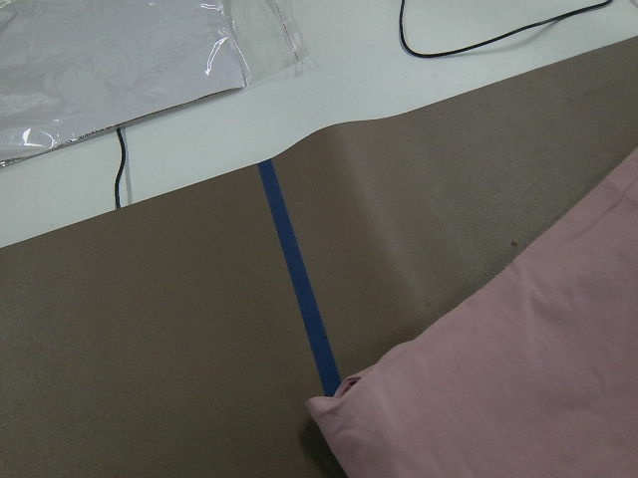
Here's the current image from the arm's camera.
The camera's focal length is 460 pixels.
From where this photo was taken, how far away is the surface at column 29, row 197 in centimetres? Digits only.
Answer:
47.5
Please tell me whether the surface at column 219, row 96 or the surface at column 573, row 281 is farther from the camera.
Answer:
surface at column 219, row 96
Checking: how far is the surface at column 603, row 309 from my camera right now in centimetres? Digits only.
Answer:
23.7
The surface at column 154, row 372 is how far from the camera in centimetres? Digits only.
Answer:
25.8
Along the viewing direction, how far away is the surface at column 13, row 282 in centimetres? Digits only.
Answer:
30.2
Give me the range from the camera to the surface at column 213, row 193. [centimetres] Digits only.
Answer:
31.1
